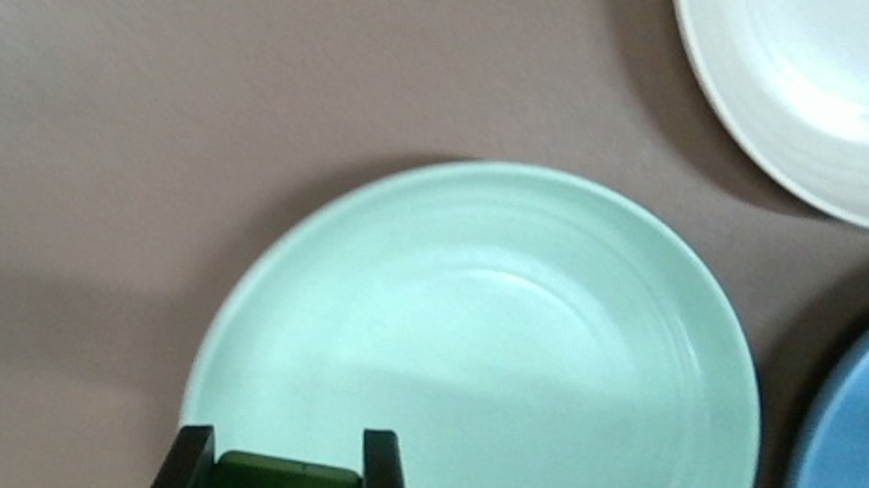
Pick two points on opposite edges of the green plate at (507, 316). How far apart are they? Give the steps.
Real size: about 18.3 cm
Edge pixels: (260, 260), (757, 448)
Size in pixels = sqrt((757 - 260)^2 + (448 - 260)^2) = 531 px
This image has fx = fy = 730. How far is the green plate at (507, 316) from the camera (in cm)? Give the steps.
Distance from the camera = focal length * real size / size in pixels = 730 * 18.3 / 531 = 25.2 cm
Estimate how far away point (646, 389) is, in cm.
26.4
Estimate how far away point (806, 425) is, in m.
0.261
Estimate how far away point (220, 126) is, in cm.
24.9
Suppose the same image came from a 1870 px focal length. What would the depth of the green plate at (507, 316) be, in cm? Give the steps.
Distance from the camera = focal length * real size / size in pixels = 1870 * 18.3 / 531 = 64.4 cm
